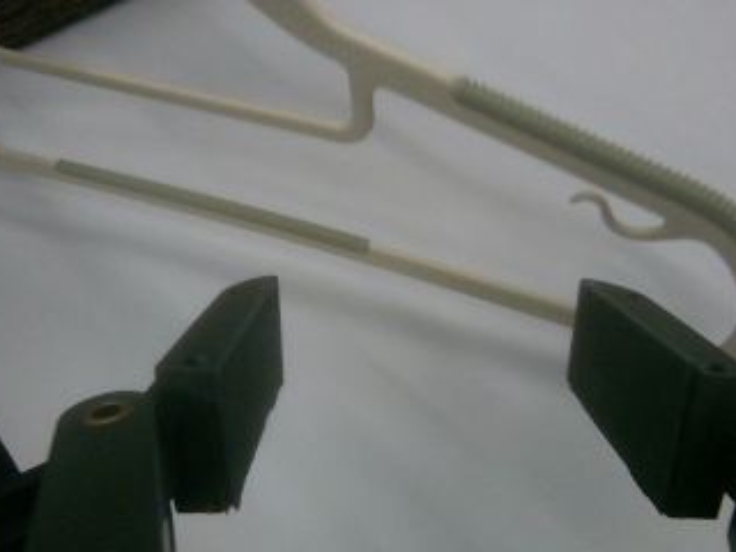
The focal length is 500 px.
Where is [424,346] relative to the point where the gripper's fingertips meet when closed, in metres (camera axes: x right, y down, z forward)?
(0.011, 0.022, 0.092)

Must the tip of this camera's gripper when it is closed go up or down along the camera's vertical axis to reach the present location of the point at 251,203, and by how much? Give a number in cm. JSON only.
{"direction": "up", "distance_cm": 4.2}

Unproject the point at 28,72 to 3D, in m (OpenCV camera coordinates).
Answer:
(-0.211, -0.127, 0.314)

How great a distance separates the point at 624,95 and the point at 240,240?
0.219 m

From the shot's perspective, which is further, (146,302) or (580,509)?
(146,302)

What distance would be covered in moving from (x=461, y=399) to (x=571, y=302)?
0.210ft

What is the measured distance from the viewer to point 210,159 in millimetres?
265

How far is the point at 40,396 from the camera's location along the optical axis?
0.206 meters

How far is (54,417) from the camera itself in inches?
7.90

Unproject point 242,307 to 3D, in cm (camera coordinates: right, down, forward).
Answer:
(-2.2, 0.5, 8.8)

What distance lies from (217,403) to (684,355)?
0.066m

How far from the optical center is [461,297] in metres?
0.214

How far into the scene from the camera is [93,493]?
5.3 cm

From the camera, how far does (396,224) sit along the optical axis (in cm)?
23.6

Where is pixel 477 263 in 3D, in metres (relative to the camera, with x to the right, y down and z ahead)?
(0.049, -0.006, 0.222)

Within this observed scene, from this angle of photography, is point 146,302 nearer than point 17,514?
No

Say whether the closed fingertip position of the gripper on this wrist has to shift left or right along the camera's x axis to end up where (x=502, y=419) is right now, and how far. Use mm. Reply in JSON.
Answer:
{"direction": "right", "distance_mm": 39}

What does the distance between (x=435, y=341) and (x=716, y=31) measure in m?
0.264

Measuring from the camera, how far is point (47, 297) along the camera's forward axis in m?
0.229

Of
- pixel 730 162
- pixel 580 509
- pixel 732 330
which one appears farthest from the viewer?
pixel 730 162

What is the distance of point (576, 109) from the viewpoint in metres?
0.266

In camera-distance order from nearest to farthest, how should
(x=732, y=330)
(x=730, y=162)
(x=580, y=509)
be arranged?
(x=580, y=509), (x=732, y=330), (x=730, y=162)

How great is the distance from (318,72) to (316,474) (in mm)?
224

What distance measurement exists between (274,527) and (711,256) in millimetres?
212

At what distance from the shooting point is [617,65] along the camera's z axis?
28.1 centimetres

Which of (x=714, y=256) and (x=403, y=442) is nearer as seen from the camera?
(x=403, y=442)

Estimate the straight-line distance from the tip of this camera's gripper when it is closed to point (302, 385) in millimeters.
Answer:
102
